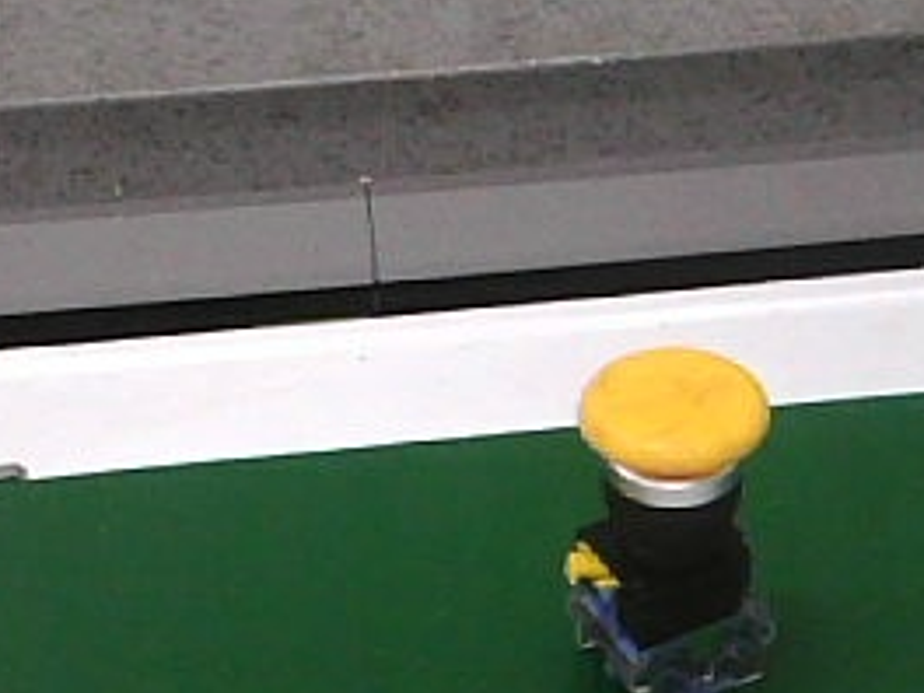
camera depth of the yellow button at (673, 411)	348 mm
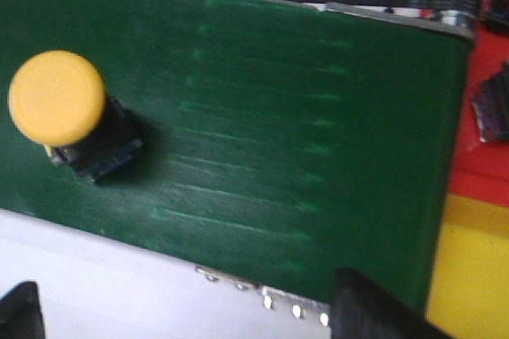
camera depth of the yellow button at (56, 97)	210 mm
